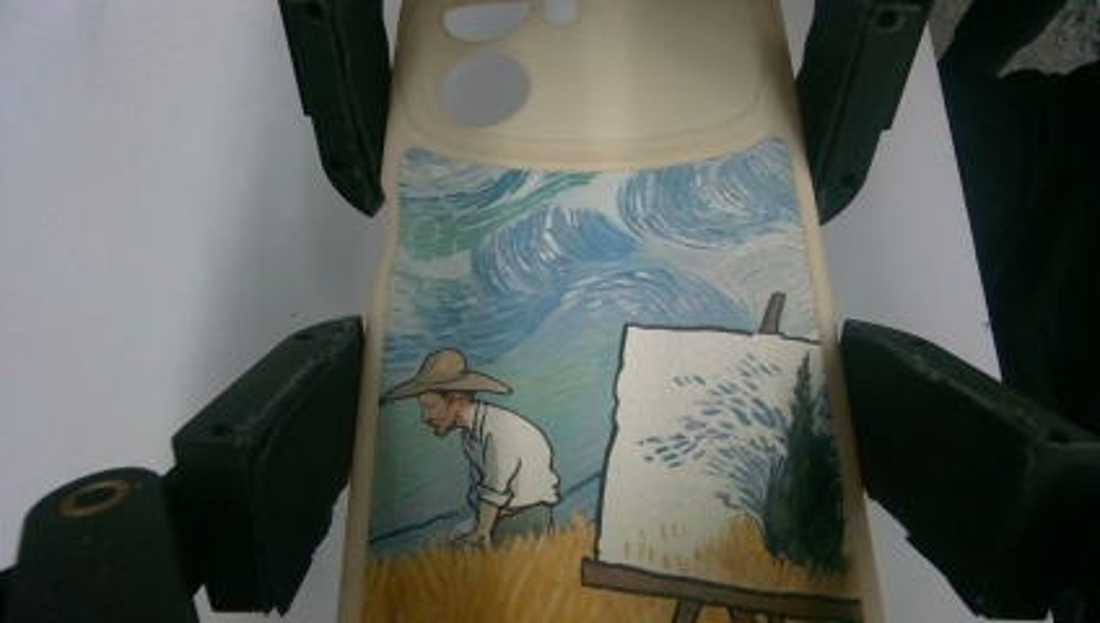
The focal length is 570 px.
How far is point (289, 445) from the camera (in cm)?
6.5
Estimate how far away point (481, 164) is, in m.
0.092
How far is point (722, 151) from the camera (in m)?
0.094
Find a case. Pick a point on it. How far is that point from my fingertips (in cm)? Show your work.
Where the fingertips would meet: pixel (598, 349), depth ≈ 11.4 cm
Case: pixel (610, 390), depth ≈ 8.0 cm
Ahead = object depth - fingertip depth = 8.0 - 11.4 = -3.4 cm
Right of the fingertips ≈ -0.1 cm
Down from the fingertips ≈ 0.4 cm
Straight-line distance = √(ahead² + right² + down²) = √((-3.4)² + (-0.1)² + 0.4²) = 3.4 cm
